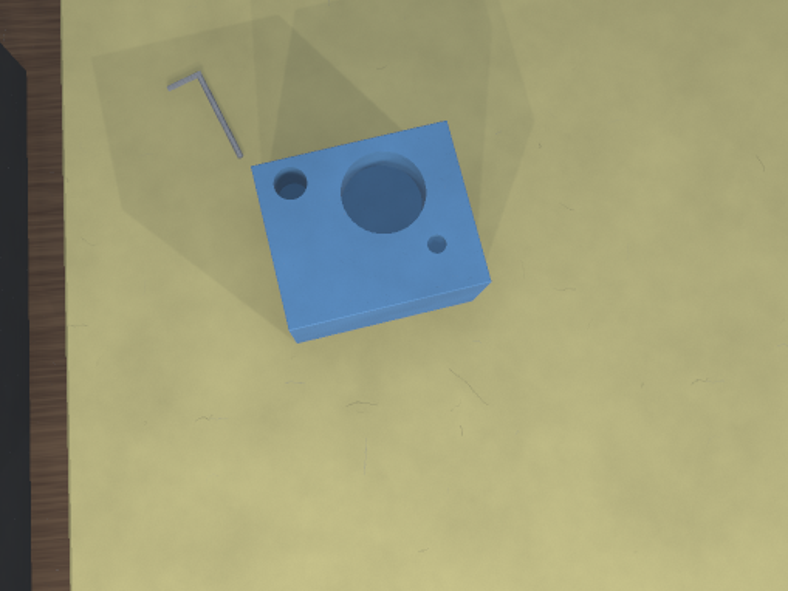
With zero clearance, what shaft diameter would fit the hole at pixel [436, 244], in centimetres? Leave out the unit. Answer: 1.1
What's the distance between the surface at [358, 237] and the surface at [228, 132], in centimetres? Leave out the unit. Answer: 14.6
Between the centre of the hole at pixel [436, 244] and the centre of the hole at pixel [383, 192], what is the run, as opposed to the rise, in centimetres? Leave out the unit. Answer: 4.3
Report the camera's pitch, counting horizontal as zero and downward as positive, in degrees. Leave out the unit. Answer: 81
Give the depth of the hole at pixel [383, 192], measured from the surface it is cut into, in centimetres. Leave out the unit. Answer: 2.9
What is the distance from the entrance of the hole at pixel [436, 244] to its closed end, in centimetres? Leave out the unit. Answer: 0.5
